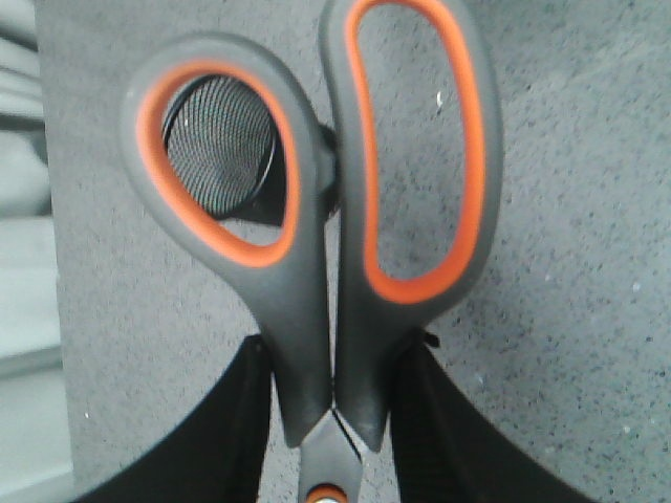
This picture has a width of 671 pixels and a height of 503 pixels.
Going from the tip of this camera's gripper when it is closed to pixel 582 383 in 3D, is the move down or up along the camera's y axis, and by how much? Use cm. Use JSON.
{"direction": "down", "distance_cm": 5.0}

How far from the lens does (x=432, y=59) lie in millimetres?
343

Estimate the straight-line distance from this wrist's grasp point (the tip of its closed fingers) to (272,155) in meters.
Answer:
0.198

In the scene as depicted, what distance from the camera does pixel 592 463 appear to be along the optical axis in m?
0.278

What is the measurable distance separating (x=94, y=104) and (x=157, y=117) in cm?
45.6

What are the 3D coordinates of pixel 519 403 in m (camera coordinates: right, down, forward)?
(0.105, 0.099, 0.298)

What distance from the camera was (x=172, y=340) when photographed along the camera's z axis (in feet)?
1.411

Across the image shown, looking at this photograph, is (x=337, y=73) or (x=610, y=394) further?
(x=610, y=394)

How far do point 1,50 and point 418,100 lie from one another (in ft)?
1.554

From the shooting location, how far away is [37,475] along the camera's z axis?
17.61 inches

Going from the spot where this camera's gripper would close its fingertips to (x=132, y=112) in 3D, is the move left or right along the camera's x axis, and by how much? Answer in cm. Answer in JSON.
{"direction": "left", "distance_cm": 4.0}

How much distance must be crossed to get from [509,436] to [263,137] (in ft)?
0.740

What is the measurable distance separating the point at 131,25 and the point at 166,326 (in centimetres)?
28.3

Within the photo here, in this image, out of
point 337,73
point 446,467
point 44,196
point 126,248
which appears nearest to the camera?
point 446,467

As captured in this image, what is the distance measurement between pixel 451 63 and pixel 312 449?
92mm

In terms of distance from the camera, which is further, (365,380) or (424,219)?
(424,219)

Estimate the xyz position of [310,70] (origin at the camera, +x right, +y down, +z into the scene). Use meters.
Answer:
(-0.019, -0.120, 0.390)

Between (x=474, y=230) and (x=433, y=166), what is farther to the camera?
(x=433, y=166)

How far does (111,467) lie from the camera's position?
1.470ft

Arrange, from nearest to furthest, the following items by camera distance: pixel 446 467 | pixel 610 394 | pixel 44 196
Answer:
pixel 446 467 < pixel 610 394 < pixel 44 196

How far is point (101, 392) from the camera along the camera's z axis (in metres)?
0.463

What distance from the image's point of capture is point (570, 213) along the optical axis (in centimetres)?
29.4

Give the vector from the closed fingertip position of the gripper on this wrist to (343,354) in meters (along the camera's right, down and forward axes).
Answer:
(0.002, -0.005, 0.000)

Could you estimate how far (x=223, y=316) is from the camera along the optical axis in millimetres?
407

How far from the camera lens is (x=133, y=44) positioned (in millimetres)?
487

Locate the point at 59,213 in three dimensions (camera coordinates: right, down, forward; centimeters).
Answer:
(-27.4, -1.7, 51.6)
